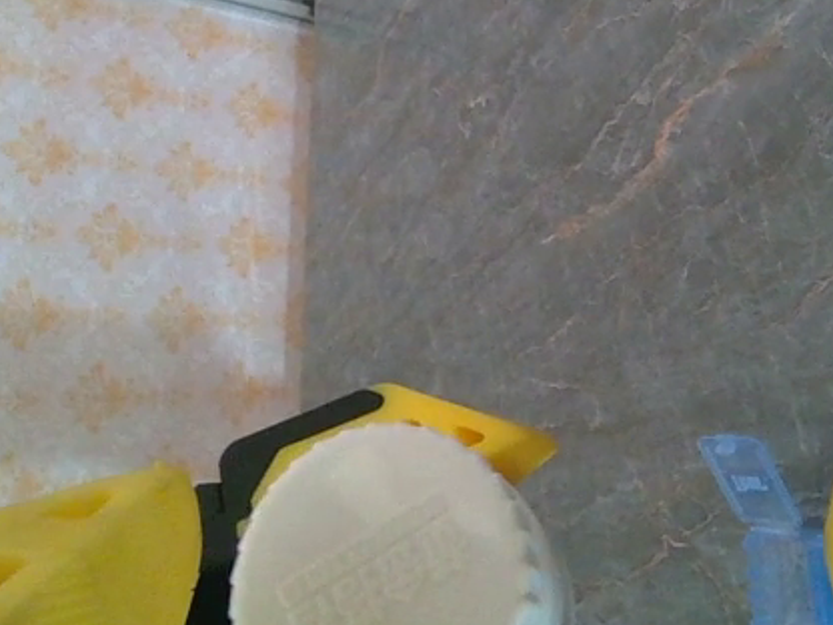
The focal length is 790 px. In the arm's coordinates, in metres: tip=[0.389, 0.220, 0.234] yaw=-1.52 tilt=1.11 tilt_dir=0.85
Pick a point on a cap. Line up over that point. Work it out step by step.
Cap: pixel (389, 575)
Going straight down, the gripper lands: right of the image
Offset right in the image ≈ -0.018 m
Offset up in the image ≈ -0.010 m
Image right, in the arm's axes = (cos(yaw), sin(yaw)) = (cos(-1.52), sin(-1.52)) = (0.051, -0.999)
Image up, in the arm's axes = (-sin(yaw), cos(yaw)) = (0.999, 0.051)
Move = offset right × image right + offset up × image up = -0.018 × (0.051, -0.999) + (-0.010) × (0.999, 0.051) = (-0.011, 0.017) m
Goal = tip + move = (0.389, 0.220) + (-0.011, 0.017) = (0.378, 0.237) m
Length of the move = √((-0.011)² + 0.017²) = 0.02025 m
Lined up before moving (within 0.02 m)? 0.02025 ≥ 0.02, so no
